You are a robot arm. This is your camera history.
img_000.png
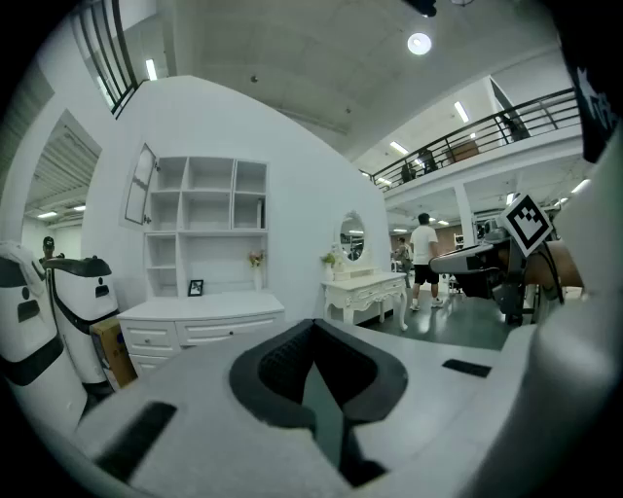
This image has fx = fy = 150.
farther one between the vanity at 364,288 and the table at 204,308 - The vanity
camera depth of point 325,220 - 1.72 m
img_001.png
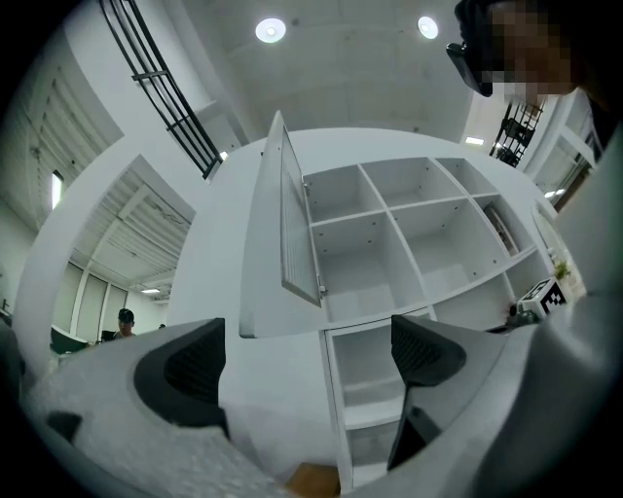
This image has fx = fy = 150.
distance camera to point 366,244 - 0.64 m
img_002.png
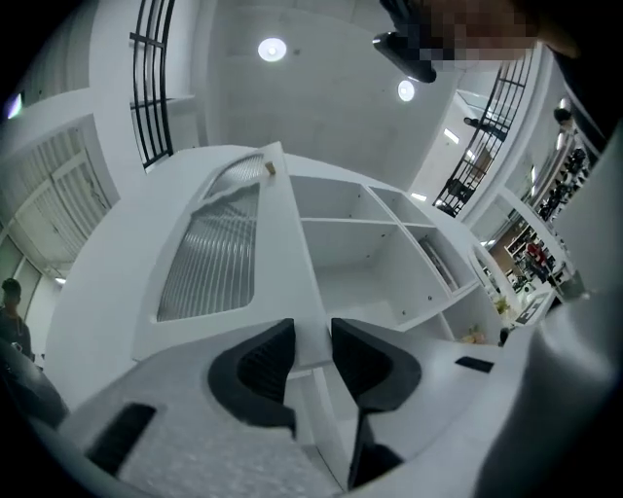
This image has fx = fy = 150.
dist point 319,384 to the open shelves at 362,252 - 0.50 m
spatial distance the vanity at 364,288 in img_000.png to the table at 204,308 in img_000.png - 1.29 m
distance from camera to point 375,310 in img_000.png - 2.14 m
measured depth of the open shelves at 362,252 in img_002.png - 0.59 m
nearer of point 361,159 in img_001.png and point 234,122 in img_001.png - Point 361,159 in img_001.png
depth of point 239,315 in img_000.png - 0.70 m
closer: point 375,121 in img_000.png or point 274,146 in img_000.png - Point 274,146 in img_000.png
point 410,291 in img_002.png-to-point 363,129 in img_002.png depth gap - 2.92 m
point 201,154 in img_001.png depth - 1.55 m
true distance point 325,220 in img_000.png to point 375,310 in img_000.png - 1.65 m
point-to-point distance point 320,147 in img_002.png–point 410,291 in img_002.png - 5.08 m
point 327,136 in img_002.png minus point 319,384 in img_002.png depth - 3.64 m
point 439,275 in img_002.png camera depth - 0.36 m
